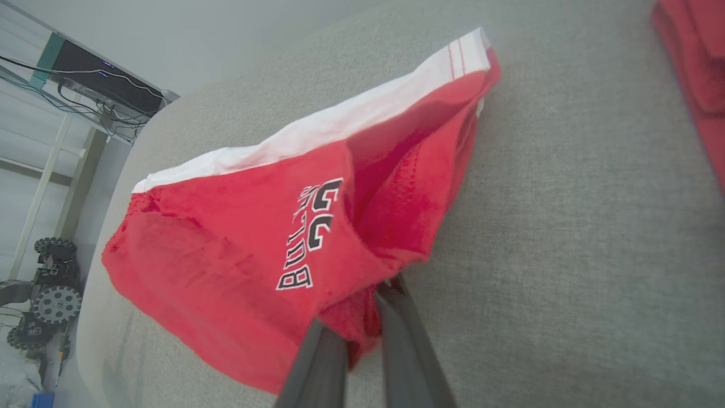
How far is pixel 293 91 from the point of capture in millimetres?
261

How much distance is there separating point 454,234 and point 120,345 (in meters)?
0.411

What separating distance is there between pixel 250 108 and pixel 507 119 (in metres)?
0.258

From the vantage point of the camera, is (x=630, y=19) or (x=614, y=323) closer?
(x=614, y=323)

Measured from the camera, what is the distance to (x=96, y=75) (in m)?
1.152

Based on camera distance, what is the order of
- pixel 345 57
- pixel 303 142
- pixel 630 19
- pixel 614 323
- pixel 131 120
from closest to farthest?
pixel 614 323, pixel 630 19, pixel 303 142, pixel 345 57, pixel 131 120

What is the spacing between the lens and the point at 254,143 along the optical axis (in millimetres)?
264

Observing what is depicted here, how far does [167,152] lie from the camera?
0.394m

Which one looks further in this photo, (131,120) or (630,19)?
(131,120)

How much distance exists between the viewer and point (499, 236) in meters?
0.130

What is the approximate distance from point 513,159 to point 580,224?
0.138 ft

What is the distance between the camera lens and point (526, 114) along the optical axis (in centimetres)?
13.9

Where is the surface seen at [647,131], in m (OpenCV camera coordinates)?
(0.119, -0.040, 0.111)

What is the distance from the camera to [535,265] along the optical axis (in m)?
0.120

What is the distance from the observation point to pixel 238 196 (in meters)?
0.218

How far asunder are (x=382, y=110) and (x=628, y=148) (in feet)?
0.404

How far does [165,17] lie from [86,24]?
0.825ft

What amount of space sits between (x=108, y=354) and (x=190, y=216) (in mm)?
272

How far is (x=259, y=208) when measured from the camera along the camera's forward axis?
20.3 cm

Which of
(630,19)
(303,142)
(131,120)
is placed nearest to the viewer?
(630,19)

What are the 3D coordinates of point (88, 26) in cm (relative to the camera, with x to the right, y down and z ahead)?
(-68.6, -50.1, 65.2)

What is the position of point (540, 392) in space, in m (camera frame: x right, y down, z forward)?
(0.071, 0.066, 0.109)

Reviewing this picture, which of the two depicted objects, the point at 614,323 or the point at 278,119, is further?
the point at 278,119
